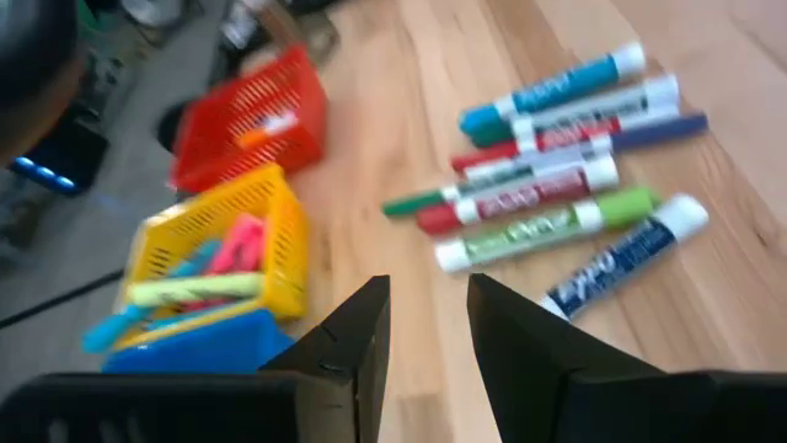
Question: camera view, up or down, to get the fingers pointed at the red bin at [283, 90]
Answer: up

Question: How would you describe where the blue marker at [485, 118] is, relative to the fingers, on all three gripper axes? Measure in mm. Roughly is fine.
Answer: 51 millimeters to the right, 30 millimeters up and 190 millimeters forward

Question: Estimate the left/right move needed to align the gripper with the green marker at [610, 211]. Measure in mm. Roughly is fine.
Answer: 102 millimeters to the right

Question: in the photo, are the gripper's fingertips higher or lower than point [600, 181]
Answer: lower

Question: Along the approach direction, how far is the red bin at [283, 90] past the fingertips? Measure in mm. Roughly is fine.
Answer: about 328 millimeters

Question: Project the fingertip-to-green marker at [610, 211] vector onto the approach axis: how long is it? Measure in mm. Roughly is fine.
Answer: about 102 millimeters

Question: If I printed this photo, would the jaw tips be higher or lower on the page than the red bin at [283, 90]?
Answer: lower

